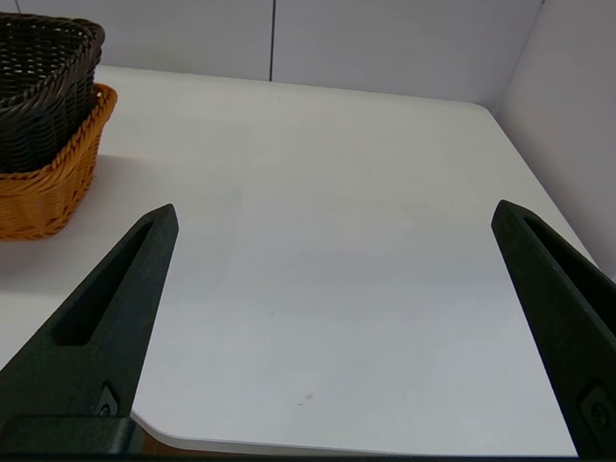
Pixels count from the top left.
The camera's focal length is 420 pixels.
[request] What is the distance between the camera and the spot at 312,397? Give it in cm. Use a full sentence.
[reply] The camera sees the spot at 312,397 at a depth of 28.3 centimetres.
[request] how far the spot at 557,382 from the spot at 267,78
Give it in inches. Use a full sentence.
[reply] The vector from the spot at 557,382 to the spot at 267,78 has a length of 27.3 inches.
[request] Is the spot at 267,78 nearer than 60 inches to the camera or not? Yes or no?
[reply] yes
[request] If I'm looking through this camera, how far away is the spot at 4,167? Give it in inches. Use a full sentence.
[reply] The depth of the spot at 4,167 is 12.8 inches.
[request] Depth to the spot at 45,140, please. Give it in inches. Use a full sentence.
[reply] Measured from the camera, the spot at 45,140 is 13.1 inches away.
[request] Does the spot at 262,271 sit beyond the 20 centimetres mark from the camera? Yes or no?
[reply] yes
